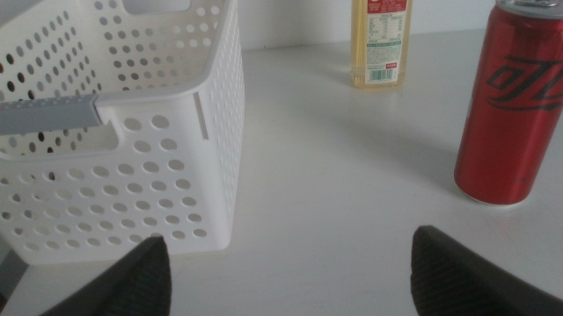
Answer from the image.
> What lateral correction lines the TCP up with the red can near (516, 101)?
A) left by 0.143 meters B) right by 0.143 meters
B)
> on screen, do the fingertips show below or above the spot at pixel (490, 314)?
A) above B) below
A)
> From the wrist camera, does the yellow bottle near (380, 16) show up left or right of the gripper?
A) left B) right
B)
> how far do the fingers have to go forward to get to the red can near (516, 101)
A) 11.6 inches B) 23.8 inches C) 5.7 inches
C)
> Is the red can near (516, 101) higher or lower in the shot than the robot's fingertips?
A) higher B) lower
A)
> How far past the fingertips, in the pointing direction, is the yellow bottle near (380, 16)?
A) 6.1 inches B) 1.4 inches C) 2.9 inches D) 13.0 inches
D)
